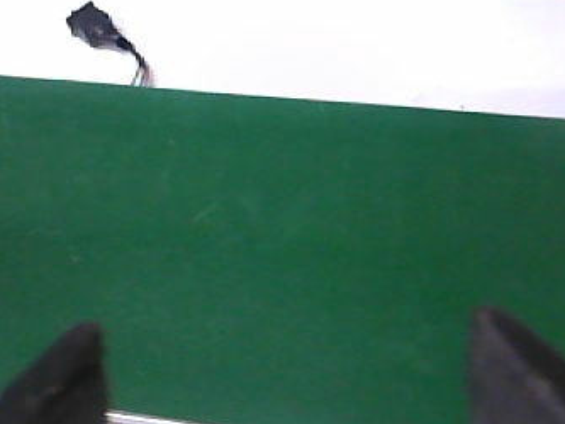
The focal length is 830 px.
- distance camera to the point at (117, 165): 35.5cm
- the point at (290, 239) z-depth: 33.0cm
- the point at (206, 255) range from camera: 33.0cm
